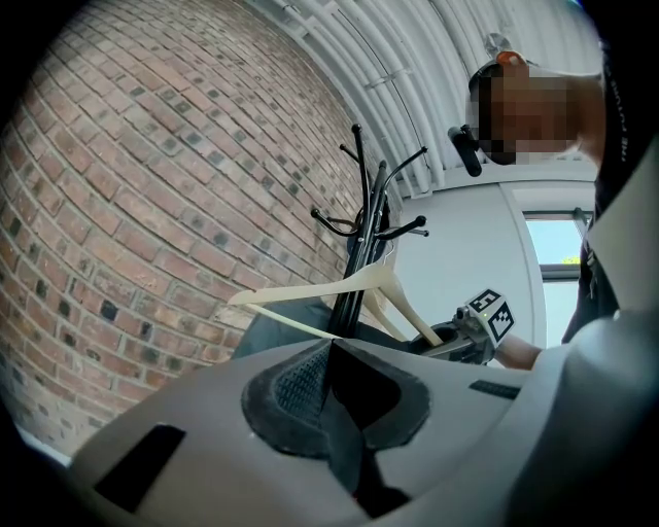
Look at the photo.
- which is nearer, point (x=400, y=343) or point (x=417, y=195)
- Point (x=400, y=343) is in front.
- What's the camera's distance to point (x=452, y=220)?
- It's about 120.9 cm away.
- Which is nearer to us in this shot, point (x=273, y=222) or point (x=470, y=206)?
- It's point (x=273, y=222).
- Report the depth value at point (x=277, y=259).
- It's about 49.4 cm away.
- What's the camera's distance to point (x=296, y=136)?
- I'd estimate 53.5 cm.
